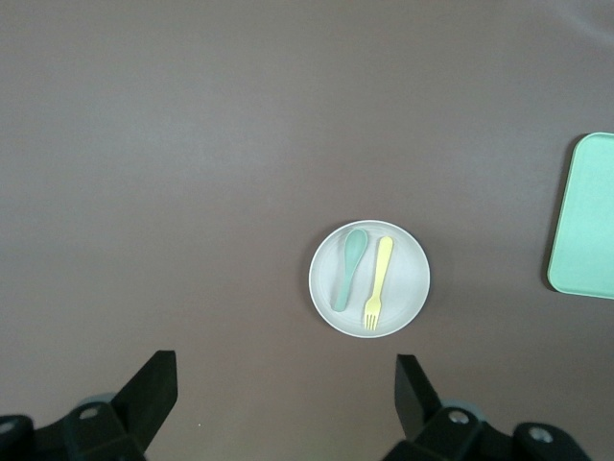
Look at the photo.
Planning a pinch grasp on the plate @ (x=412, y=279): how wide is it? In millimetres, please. 203 mm
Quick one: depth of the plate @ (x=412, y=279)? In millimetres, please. 631 mm
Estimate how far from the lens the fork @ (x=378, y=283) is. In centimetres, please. 62.9 cm
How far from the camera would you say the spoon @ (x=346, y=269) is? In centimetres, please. 62.8 cm
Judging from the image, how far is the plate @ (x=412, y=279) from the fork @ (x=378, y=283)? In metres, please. 0.058 m
